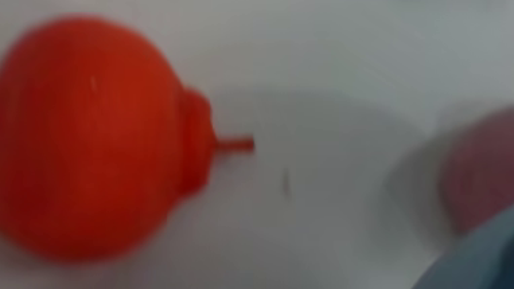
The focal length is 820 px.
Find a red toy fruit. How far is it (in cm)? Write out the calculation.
Pixel: (93, 140)
Endpoints: (1, 234), (166, 62)
Span in pixels = sqrt((166 - 1)**2 + (234 - 62)**2) = 238 px
Physical span ~ 7.7 cm
Distance from the camera = focal length * physical span / span in pixels = 820 * 7.7 / 238 = 26.5 cm
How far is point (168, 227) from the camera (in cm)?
30.0
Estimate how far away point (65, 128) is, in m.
0.244
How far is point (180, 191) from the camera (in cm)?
28.5
